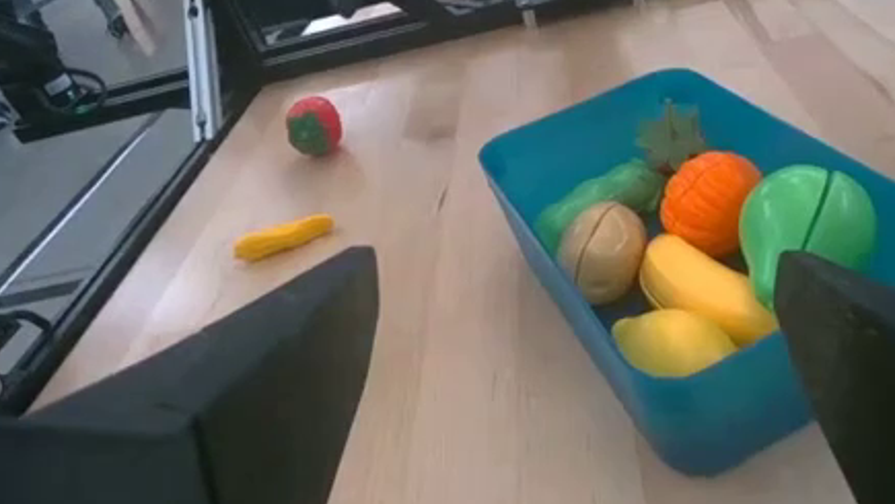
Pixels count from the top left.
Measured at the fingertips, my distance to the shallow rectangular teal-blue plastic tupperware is 13 centimetres.
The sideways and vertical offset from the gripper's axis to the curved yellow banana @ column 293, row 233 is 16 centimetres to the left and 13 centimetres down.
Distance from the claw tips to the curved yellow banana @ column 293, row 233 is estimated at 37 centimetres.
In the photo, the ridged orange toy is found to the right of the gripper.
